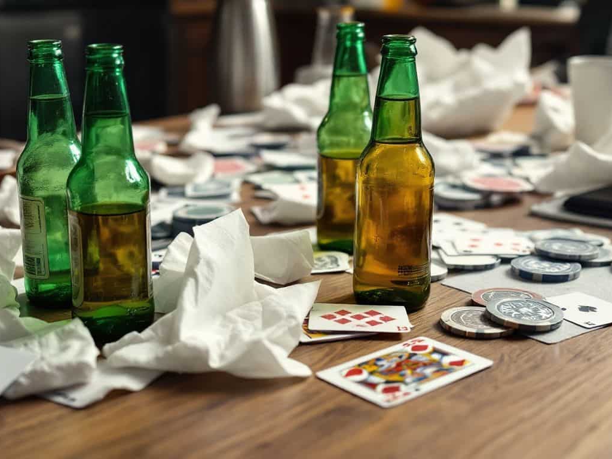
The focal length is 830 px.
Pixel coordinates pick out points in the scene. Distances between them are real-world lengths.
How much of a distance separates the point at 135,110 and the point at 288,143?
231 cm

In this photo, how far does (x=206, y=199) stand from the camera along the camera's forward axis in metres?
1.33

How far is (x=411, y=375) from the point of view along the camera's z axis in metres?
0.72

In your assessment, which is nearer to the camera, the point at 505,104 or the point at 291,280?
the point at 291,280

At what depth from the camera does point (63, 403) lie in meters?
0.67

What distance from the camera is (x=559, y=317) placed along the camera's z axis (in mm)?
819

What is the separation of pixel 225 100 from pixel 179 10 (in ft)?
7.33

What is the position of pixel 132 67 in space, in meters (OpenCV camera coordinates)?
(-0.80, -0.75, 3.82)

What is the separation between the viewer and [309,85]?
2.04m

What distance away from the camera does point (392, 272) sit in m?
0.85

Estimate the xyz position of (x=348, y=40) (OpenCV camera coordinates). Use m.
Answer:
(0.06, -0.25, 1.09)

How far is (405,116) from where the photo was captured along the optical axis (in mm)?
840

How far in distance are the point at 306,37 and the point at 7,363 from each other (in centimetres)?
404

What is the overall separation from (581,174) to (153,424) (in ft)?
2.94

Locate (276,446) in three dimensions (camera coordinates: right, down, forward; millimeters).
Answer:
(-22, 160, 607)

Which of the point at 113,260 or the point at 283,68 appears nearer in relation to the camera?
the point at 113,260

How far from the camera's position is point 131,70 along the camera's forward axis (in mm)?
3810

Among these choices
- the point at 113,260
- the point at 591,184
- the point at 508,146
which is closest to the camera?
the point at 113,260

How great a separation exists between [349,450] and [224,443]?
0.31 ft

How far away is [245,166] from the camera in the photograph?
1.52m

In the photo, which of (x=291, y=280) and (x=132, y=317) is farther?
(x=291, y=280)

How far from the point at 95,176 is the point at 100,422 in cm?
23

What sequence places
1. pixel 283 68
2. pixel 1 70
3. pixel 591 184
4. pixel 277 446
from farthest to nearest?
1. pixel 283 68
2. pixel 1 70
3. pixel 591 184
4. pixel 277 446
